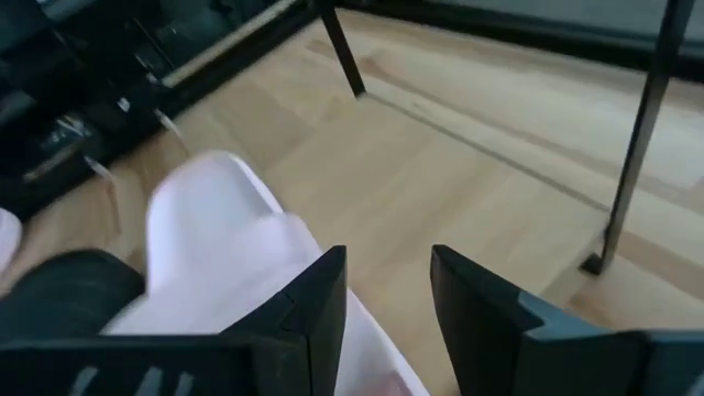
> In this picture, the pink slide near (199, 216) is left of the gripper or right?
left
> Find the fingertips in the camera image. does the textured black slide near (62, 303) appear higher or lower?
lower
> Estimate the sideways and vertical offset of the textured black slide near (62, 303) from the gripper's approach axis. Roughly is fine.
left by 18 cm, down by 7 cm
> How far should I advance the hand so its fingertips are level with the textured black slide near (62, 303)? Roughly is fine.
7 cm
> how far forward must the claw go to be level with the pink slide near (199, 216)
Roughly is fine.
10 cm
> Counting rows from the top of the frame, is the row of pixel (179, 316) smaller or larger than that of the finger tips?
larger
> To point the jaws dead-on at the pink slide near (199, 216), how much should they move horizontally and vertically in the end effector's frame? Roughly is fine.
left by 11 cm, down by 3 cm
